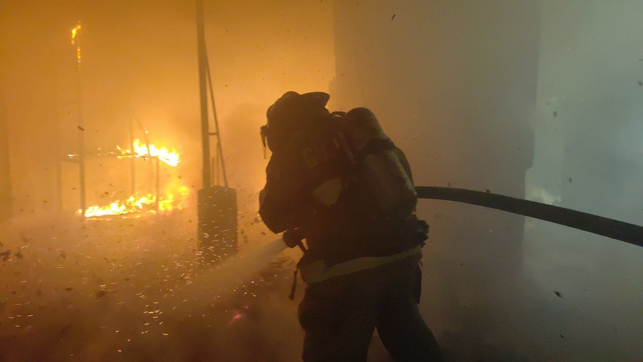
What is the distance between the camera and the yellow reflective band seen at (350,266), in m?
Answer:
1.546m.
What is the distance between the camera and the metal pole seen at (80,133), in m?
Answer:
2.595m.
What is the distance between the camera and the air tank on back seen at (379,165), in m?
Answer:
1.502m.
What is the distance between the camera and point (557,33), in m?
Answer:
2.598m.
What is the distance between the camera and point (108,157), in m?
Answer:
2.598m.
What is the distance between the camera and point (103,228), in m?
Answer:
2.559m.
